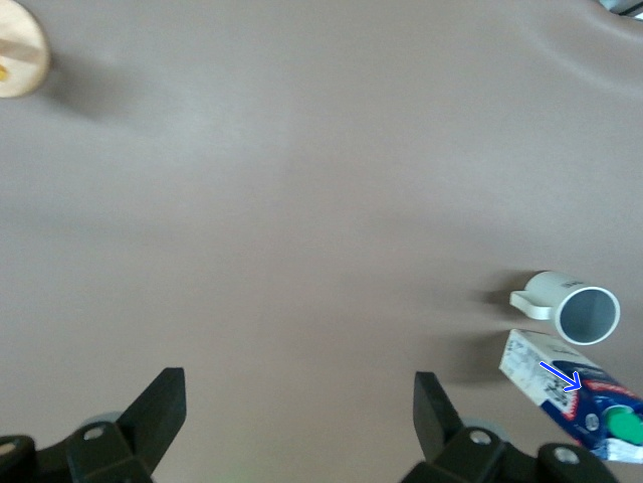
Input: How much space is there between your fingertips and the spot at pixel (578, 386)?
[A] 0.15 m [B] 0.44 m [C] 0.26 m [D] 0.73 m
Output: B
